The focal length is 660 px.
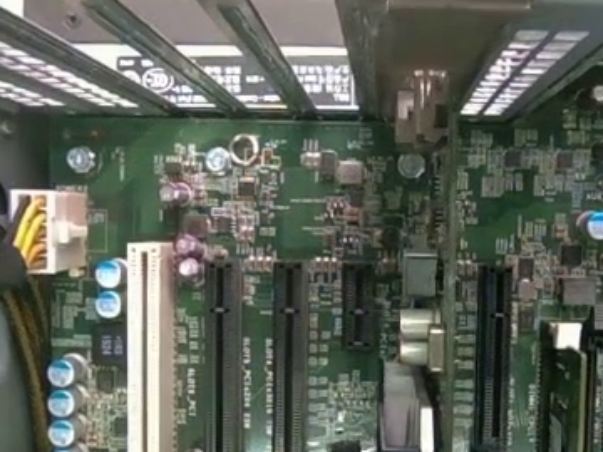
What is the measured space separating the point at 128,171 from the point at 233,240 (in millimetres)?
38

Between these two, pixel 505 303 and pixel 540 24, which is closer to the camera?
pixel 540 24

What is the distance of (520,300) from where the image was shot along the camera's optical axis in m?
0.194

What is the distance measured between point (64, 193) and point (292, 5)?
116mm

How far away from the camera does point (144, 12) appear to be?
0.365 feet

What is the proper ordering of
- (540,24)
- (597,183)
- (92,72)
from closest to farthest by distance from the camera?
(540,24) → (92,72) → (597,183)

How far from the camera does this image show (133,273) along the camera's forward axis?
0.646 feet

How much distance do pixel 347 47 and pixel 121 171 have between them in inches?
4.23

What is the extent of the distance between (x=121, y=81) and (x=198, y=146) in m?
0.046

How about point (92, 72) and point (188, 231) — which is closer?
point (92, 72)

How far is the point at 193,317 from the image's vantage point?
205 mm

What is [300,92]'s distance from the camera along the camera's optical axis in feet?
0.567

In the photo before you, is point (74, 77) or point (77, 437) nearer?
point (74, 77)

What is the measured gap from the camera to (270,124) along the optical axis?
0.671ft

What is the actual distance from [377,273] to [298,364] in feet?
0.121

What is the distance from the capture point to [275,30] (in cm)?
11.9

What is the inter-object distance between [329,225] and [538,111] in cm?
7.2

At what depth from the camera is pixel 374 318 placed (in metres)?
0.199

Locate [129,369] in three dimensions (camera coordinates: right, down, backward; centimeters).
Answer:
(-4.9, 4.2, -19.8)

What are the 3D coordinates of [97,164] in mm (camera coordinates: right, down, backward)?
(-61, -18, -211)

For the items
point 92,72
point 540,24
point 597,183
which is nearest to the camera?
point 540,24

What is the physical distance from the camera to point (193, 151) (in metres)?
0.207

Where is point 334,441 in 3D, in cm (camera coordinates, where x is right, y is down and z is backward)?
(1.0, 6.6, -20.1)
